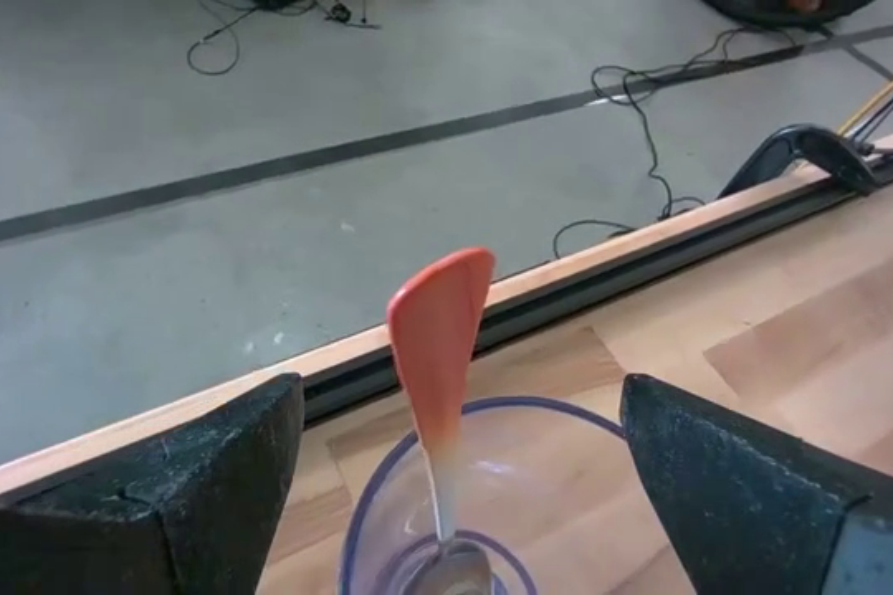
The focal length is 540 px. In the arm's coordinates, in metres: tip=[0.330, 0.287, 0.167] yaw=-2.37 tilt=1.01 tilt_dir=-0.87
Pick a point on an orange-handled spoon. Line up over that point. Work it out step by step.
Orange-handled spoon: at (437, 357)
Going straight down, the gripper lands at: (464, 400)
Gap right in the picture ≈ -0.007 m
Gap up in the picture ≈ 0.003 m
Picture right, in the arm's axes = (cos(yaw), sin(yaw)) = (cos(-2.37), sin(-2.37)) = (-0.717, -0.697)
Picture up, in the arm's axes = (-sin(yaw), cos(yaw)) = (0.697, -0.717)
Move = gap right · picture right + gap up · picture up = -0.007 · (-0.717, -0.697) + 0.003 · (0.697, -0.717) = (0.007, 0.003) m
Goal = tip + move = (0.330, 0.287) + (0.007, 0.003) = (0.337, 0.290) m
Distance to move = √(0.007² + 0.003²) = 0.008 m
Lined up before moving (within 0.02 m)? 0.008 < 0.02, so yes
